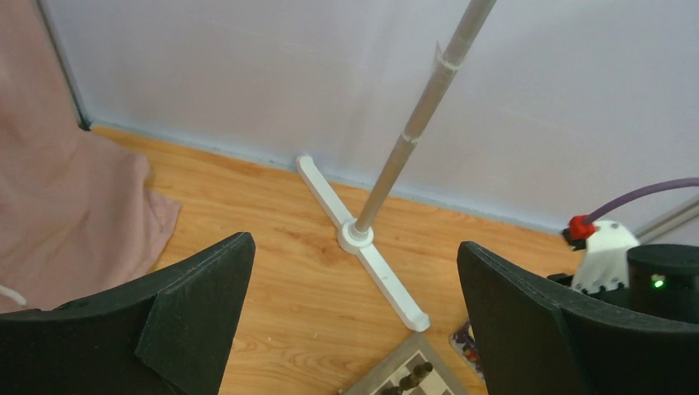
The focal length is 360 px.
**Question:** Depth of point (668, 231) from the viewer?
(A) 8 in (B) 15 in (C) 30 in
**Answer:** (C)

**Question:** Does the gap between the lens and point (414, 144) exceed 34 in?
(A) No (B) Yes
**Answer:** (A)

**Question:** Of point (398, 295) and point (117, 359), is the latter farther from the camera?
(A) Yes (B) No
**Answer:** (B)

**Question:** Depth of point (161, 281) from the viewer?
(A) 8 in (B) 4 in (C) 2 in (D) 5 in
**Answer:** (B)

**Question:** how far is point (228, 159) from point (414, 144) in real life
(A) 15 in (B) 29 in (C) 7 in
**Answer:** (A)

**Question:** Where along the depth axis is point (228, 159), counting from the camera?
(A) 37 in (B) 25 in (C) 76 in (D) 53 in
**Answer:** (B)

